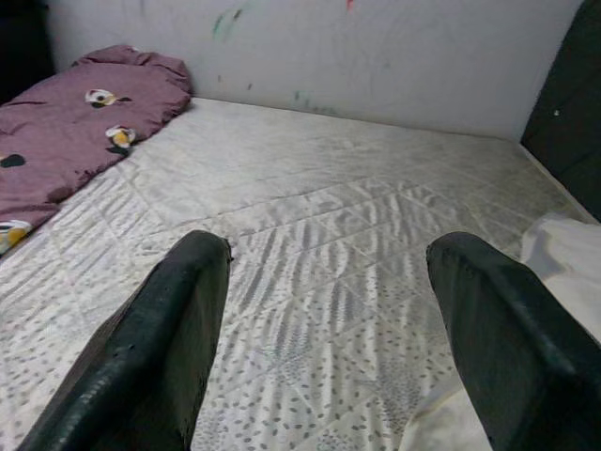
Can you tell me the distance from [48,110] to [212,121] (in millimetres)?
459

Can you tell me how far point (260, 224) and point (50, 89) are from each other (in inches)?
35.16

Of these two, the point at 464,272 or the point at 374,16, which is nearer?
the point at 464,272

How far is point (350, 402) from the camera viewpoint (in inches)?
18.82

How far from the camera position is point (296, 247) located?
0.732 metres

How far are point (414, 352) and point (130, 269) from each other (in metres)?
0.468

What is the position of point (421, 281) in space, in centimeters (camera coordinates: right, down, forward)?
(21.4, 10.5, 68.8)

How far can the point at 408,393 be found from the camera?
1.633 feet

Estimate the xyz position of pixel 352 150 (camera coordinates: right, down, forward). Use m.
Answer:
(0.152, -0.213, 1.144)

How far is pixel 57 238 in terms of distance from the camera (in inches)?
27.06

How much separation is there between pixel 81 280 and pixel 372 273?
48.1 cm

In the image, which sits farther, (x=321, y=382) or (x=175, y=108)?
(x=175, y=108)

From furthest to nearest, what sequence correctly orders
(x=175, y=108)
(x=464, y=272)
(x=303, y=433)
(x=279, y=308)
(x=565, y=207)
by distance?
1. (x=175, y=108)
2. (x=565, y=207)
3. (x=279, y=308)
4. (x=303, y=433)
5. (x=464, y=272)

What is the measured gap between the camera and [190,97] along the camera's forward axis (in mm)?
1301

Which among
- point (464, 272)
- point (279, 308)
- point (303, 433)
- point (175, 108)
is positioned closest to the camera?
point (464, 272)

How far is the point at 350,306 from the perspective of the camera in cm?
61.5

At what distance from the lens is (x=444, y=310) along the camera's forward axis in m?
0.098

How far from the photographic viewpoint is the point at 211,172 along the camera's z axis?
949mm

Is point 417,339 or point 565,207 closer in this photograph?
point 417,339

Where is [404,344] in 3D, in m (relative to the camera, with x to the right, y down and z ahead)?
(0.150, 0.178, 0.564)

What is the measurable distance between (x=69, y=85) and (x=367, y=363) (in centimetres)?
123.1

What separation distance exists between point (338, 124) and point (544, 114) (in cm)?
64.5

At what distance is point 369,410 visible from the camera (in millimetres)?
472
